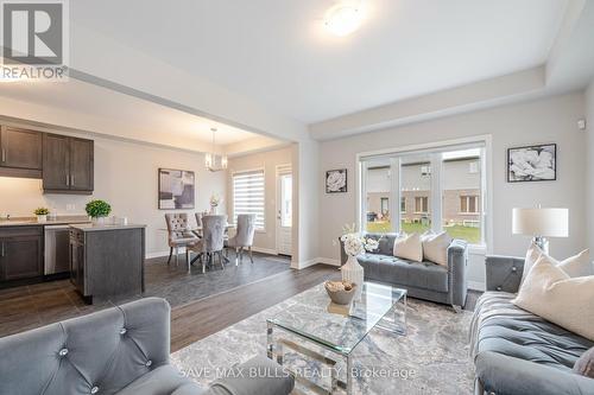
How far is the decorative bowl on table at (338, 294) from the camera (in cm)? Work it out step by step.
Opposite edges: (324, 286), (356, 286)
True size ≈ 26.9 cm
Size in the image = 356 - 324 = 32 px
Focal length ≈ 250 px
Depth = focal length * true size / size in the image = 250 * 26.9 / 32 = 210.2 cm
